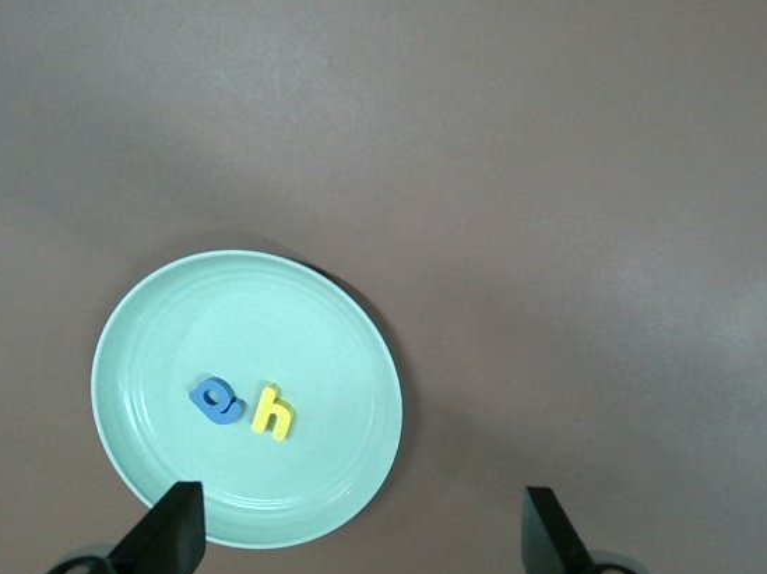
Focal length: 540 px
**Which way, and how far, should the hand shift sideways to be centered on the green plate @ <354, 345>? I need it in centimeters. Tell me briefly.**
I'd say 1.8 centimetres to the left.

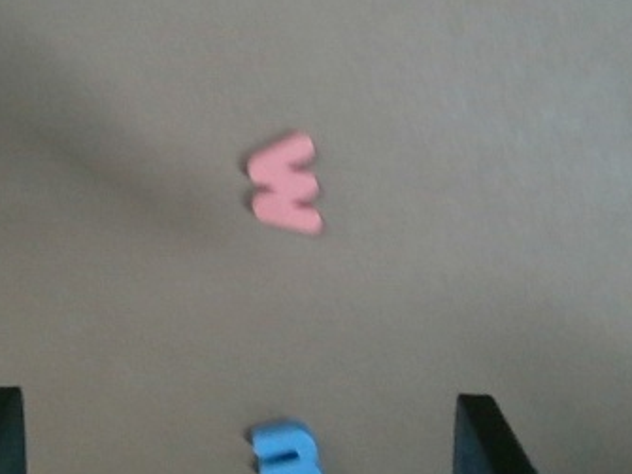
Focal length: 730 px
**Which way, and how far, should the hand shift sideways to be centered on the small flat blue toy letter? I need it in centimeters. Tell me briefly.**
I'd say 1.1 centimetres to the right.

